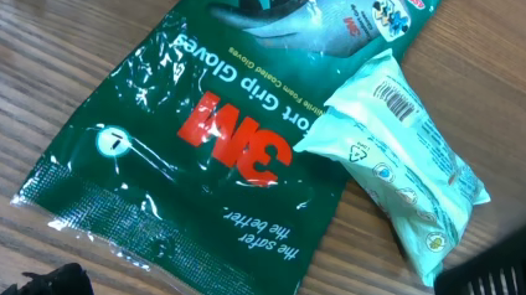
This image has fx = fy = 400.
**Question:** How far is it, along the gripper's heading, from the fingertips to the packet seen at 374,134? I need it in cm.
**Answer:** Counting only the direction the gripper points, the packet seen at 374,134 is ahead of the jaw tips by 12.3 centimeters.

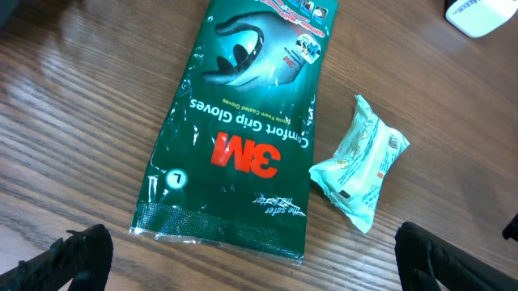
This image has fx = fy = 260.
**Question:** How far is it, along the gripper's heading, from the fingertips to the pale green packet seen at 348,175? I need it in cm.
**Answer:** Counting only the direction the gripper points, the pale green packet seen at 348,175 is ahead of the jaw tips by 13.7 centimeters.

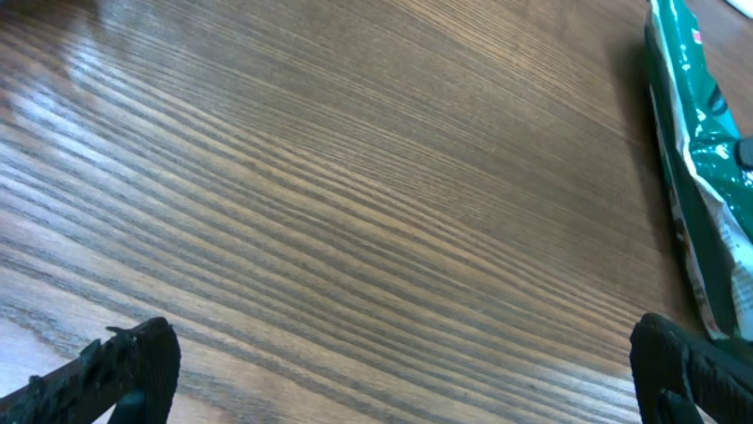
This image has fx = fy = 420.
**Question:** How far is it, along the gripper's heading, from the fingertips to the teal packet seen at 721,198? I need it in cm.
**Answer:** Counting only the direction the gripper points, the teal packet seen at 721,198 is ahead of the jaw tips by 17.0 centimeters.

